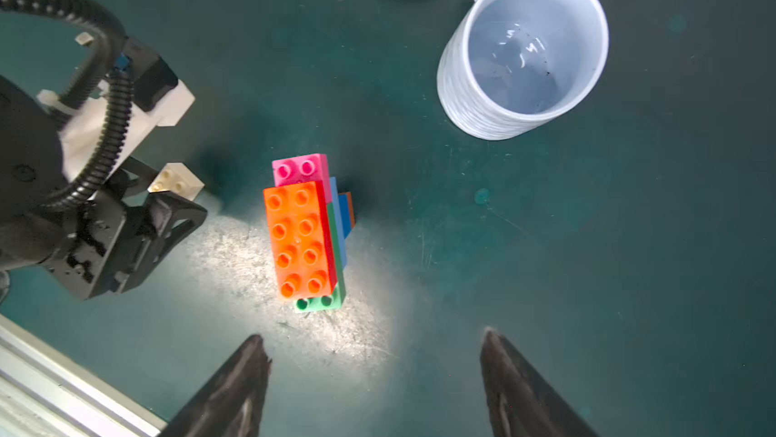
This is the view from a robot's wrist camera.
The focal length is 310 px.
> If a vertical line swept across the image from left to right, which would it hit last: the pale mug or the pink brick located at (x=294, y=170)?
the pale mug
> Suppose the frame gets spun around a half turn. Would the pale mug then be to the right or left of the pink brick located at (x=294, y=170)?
left
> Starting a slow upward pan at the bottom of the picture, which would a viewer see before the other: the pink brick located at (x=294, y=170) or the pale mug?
the pink brick
